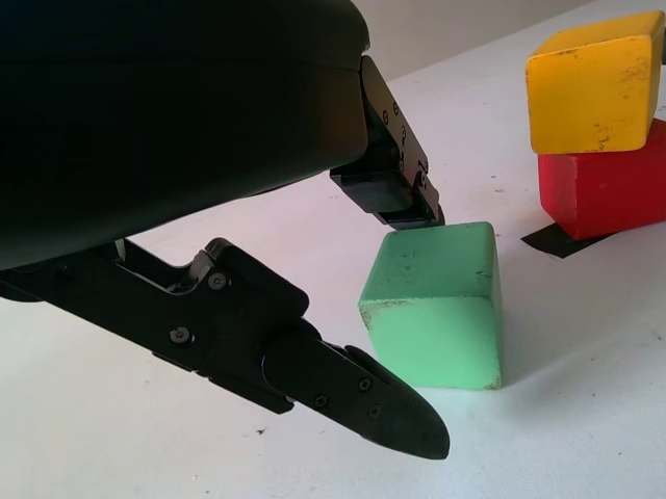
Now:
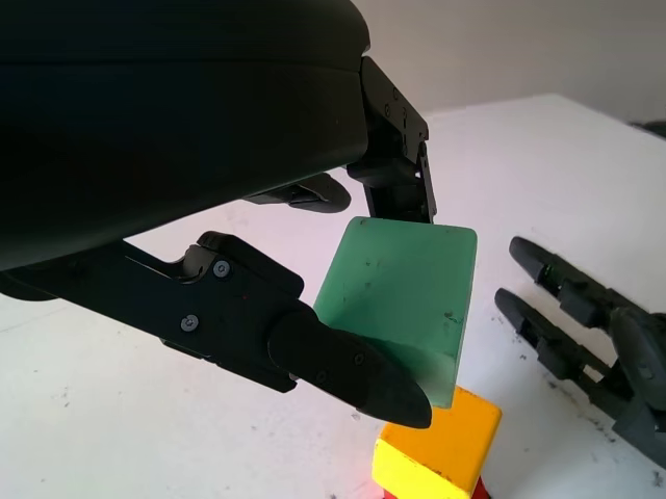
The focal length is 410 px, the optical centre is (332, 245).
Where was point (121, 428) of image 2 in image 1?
[272, 251]
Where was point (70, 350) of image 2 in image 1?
[215, 227]
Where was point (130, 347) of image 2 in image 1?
[266, 212]
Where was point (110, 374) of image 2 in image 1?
[253, 228]
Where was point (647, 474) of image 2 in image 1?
out of view
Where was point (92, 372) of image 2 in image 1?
[237, 232]
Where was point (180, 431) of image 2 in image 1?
[328, 240]
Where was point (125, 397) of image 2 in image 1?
[270, 236]
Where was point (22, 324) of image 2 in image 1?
[172, 226]
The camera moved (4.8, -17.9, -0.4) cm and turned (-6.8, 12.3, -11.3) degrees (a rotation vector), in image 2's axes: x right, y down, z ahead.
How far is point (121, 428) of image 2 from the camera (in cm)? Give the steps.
Same point in image 1: (272, 251)
Lens distortion: small
Without the rotation = (272, 251) rotated by (6.8, -12.3, 11.3) degrees = (182, 179)
Shift in y = 179 - 428 = -249 px
Pixels from centre = 179 - 245 = -66 px
Depth = (focal length · move down - pixels from centre · move ahead) / shift = (410 · (-17.9) - (-66) · (-0.4)) / (-249) = (-7339 - 26.4) / (-249) = -7365.4 / (-249) = 29.6 cm
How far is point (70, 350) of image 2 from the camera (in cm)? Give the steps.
Same point in image 1: (215, 227)
Lens distortion: small
Without the rotation = (215, 227) rotated by (6.8, -12.3, 11.3) degrees = (121, 139)
Shift in y = 139 - 350 = -211 px
Pixels from centre = 139 - 245 = -106 px
Depth = (focal length · move down - pixels from centre · move ahead) / shift = (410 · (-17.9) - (-106) · (-0.4)) / (-211) = (-7339 - 42.4) / (-211) = -7381.4 / (-211) = 35.0 cm
